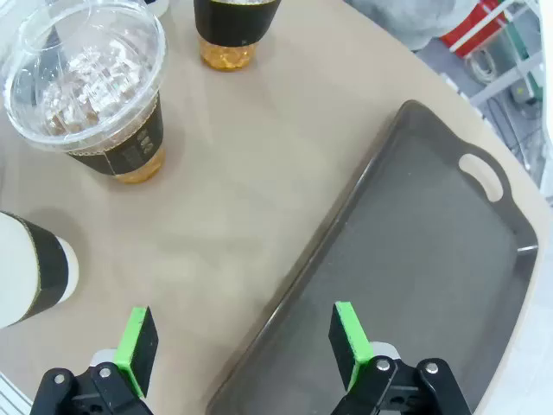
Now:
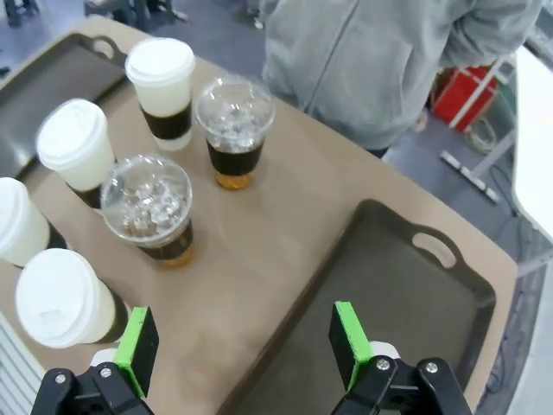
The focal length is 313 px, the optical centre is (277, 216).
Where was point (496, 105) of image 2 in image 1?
[499, 38]
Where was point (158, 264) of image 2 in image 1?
[109, 181]
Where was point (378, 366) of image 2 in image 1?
on the gripper
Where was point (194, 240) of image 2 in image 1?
[165, 141]
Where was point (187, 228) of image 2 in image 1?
[152, 117]
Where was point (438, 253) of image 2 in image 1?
[484, 182]
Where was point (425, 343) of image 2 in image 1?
[465, 296]
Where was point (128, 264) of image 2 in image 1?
[69, 183]
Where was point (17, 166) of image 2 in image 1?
out of view
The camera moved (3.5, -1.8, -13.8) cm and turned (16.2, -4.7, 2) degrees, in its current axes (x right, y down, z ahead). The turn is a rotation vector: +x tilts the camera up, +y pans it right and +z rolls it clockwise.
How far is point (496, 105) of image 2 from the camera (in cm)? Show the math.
Same point in image 1: (499, 38)
Lens distortion: too large to triangulate
Estimated depth: about 233.5 cm
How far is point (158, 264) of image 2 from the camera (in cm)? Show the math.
Same point in image 1: (109, 181)
Lens distortion: too large to triangulate
Estimated depth: about 40.1 cm
